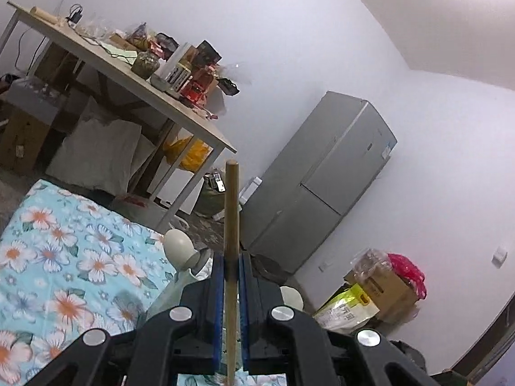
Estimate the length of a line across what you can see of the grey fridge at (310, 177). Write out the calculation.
Actual size: about 82.6 cm
Endpoints: (279, 154), (350, 208)
Apparent size = sqrt((350 - 279)^2 + (208 - 154)^2) = 89 px
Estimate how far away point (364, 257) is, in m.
1.74
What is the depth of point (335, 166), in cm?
212.9
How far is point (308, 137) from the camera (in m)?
2.37
